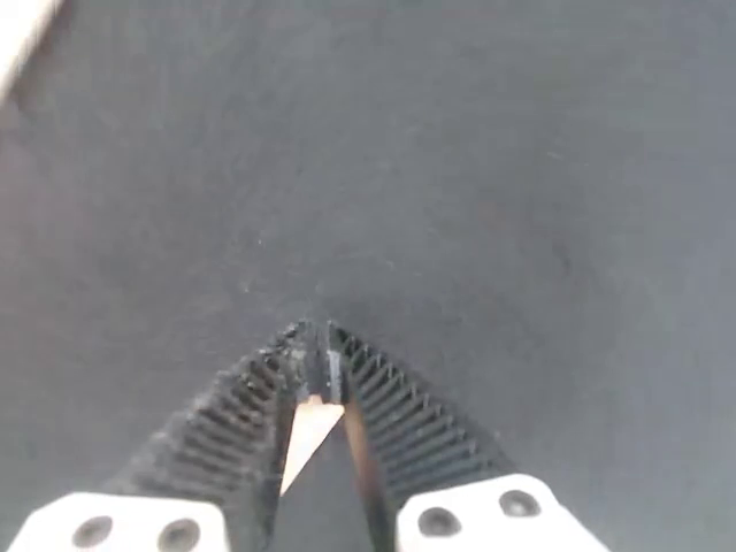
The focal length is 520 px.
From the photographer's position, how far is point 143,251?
0.399 ft

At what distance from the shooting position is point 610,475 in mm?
192

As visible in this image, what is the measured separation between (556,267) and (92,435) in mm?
138

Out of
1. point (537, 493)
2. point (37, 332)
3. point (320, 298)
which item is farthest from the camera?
point (320, 298)

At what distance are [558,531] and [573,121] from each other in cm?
12.0

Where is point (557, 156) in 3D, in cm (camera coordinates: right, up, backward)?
(5.8, 3.3, -15.6)

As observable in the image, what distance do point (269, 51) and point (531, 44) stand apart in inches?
2.86

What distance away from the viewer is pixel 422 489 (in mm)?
81

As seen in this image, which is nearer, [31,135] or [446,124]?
[31,135]

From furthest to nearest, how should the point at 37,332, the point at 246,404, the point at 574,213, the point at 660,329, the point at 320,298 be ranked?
the point at 660,329, the point at 574,213, the point at 320,298, the point at 37,332, the point at 246,404

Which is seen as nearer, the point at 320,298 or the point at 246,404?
the point at 246,404

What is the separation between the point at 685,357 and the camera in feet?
0.63

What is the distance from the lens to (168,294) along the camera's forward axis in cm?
12.6

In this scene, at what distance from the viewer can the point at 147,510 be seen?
0.07 m

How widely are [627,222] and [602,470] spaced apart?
9.1 cm

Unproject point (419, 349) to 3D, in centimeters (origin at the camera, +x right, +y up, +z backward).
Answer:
(1.7, -2.4, -15.4)

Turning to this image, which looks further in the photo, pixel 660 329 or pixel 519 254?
pixel 660 329

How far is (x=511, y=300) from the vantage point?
0.16m

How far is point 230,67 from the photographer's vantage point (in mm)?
118

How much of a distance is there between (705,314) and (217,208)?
0.18 metres

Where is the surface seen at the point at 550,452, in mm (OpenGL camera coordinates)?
(65, -64, -181)

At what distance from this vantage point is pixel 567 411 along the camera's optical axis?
180mm
